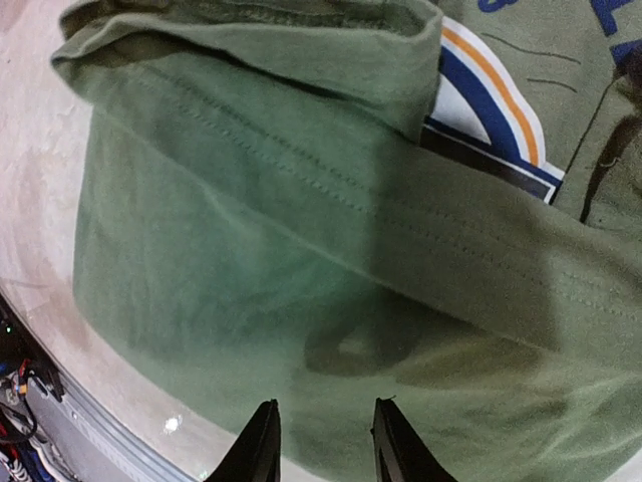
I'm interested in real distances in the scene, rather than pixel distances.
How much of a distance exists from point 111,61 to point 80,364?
282mm

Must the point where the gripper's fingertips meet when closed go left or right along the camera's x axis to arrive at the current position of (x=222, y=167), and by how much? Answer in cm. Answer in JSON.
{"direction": "left", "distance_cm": 2.9}

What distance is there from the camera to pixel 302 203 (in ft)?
0.294

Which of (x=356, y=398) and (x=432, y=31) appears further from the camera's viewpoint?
(x=356, y=398)

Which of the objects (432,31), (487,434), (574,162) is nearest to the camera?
(432,31)

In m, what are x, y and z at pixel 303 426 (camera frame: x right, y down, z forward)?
(-0.008, 0.078, 0.128)

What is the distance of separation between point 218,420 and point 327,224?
11.5 cm

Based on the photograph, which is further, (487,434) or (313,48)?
(487,434)

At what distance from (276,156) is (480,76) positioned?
0.064 meters

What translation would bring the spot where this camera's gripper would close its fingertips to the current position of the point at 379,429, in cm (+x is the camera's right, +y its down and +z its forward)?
(1.4, -0.1, -1.1)

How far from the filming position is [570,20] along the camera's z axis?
71 mm

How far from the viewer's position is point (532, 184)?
0.294 ft

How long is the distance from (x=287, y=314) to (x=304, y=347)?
0.013m

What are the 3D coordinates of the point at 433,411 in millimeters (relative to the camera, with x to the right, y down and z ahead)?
(41, 62, 110)

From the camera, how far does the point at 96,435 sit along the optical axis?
301 mm

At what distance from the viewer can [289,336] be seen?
4.51 inches

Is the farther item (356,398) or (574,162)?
(356,398)

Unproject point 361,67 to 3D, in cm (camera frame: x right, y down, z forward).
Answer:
(0.9, -3.9, 7.1)

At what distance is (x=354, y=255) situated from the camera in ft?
0.279

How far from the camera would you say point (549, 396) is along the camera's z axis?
9.3cm

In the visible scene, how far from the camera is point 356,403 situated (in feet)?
0.386

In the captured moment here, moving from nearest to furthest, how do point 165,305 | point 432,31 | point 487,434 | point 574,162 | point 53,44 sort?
point 432,31
point 574,162
point 487,434
point 165,305
point 53,44

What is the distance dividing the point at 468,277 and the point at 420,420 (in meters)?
0.069

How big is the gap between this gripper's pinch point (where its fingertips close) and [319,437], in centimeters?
4.8

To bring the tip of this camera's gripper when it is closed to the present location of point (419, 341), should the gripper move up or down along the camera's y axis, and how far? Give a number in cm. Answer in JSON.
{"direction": "up", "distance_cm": 2.2}

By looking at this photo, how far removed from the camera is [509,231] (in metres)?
0.075

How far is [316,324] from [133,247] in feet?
0.290
